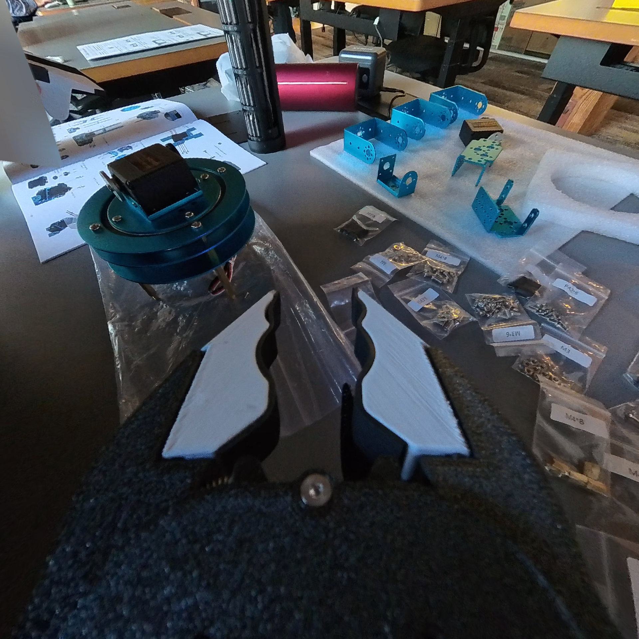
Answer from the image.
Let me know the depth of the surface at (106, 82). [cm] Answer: 76.7
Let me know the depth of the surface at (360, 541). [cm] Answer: 4.5
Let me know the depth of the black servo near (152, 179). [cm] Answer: 17.1
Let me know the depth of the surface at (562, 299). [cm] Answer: 21.4
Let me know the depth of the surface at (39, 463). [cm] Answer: 17.0
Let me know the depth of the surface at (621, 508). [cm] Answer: 13.9
